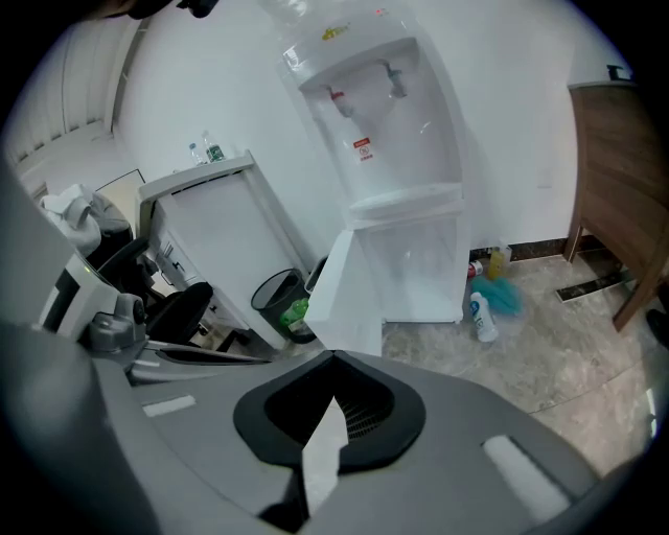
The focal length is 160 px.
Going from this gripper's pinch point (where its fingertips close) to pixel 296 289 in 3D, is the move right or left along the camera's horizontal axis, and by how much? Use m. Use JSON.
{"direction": "left", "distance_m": 0.144}

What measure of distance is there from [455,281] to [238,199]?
0.863m

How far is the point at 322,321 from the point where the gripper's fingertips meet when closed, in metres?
0.088

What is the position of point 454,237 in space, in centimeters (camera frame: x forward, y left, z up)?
(33.7, -29.7, 8.0)

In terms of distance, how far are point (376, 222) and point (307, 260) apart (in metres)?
0.601

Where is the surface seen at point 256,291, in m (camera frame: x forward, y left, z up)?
(0.643, 0.342, -0.094)

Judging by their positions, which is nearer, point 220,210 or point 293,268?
point 220,210

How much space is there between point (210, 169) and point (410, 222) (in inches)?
26.78

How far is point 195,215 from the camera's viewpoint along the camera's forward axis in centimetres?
43.3

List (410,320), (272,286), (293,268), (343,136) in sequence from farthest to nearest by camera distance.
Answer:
(293,268) → (272,286) → (410,320) → (343,136)

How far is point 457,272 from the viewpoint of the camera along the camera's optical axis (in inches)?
14.94

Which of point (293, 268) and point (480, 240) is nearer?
point (480, 240)

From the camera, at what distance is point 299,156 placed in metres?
0.529

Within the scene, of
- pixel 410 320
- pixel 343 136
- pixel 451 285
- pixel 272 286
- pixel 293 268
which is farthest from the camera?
pixel 293 268

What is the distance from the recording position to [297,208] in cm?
69.0

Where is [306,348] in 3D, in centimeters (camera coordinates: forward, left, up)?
(63.6, 12.2, -34.1)

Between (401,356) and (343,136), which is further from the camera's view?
(401,356)

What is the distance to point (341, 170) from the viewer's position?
1.027 ft

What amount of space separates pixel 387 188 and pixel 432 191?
97 millimetres

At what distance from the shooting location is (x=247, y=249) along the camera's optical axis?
627 mm

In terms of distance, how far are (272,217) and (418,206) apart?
26.48 inches

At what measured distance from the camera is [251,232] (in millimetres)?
648

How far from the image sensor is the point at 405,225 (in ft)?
1.082

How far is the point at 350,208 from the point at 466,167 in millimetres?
250

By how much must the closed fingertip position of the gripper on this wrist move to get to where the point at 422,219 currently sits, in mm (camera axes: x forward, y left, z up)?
(198, -194, 159)

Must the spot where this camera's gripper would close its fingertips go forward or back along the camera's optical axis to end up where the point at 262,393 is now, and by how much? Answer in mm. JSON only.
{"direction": "back", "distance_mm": 54}

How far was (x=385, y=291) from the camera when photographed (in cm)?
47.6
